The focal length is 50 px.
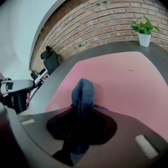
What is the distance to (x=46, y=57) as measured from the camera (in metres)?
0.72

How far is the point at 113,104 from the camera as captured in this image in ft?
0.34

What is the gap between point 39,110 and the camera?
0.20 meters

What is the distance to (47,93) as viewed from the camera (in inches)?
10.90

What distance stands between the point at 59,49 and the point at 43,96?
0.77 metres

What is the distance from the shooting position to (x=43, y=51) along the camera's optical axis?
0.79 metres

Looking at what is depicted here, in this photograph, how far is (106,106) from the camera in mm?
108

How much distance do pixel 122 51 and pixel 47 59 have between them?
1.15m

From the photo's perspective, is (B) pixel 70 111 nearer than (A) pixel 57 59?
Yes

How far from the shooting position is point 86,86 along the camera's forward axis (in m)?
0.12

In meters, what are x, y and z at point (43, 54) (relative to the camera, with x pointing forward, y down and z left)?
(0.698, -0.550, 0.765)

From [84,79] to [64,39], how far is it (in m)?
0.76

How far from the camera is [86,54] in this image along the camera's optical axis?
43.0 cm

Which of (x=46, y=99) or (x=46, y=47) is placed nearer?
(x=46, y=99)

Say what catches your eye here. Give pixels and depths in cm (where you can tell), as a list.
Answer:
- blue-grey cloth (82, 95): 10.4 cm
- plant (144, 31)

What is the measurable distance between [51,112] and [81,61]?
0.35 meters

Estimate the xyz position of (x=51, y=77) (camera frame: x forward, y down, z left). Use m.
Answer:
(0.448, -0.064, 0.337)

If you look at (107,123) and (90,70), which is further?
(90,70)
